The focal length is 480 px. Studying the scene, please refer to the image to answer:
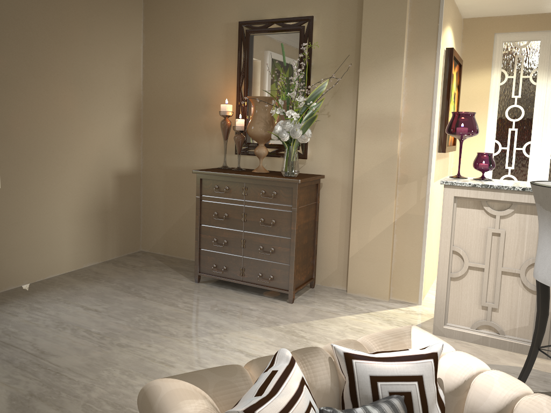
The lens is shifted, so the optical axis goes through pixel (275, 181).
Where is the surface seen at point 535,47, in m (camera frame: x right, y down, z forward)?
(2.00, -1.03, 3.68)

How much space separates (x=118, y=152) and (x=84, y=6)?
1.13 meters

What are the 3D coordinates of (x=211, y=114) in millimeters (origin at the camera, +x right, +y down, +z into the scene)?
(-509, -524, 3770)

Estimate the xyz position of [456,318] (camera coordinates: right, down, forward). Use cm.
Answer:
(100, 77, 265)

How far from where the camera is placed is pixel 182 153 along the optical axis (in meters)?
3.93

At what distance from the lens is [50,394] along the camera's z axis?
76.7 inches

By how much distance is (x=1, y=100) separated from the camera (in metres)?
2.98

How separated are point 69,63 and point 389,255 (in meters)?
2.60

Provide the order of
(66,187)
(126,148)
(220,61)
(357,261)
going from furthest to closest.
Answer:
(126,148) > (220,61) > (66,187) > (357,261)

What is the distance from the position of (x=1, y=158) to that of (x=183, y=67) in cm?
151

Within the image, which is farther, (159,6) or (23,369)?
(159,6)

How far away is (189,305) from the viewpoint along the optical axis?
2.98 m

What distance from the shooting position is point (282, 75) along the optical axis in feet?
10.6

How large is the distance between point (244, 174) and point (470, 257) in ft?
4.78

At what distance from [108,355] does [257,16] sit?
8.14 ft

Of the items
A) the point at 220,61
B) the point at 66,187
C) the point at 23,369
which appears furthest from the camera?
the point at 220,61

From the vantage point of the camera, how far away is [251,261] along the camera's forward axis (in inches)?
126

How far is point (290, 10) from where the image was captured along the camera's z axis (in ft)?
11.1

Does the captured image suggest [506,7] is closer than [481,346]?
No

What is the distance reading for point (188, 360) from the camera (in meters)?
2.28

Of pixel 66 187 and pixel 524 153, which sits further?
pixel 524 153

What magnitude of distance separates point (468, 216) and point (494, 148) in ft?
5.07

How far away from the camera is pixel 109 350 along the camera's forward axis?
7.69 ft
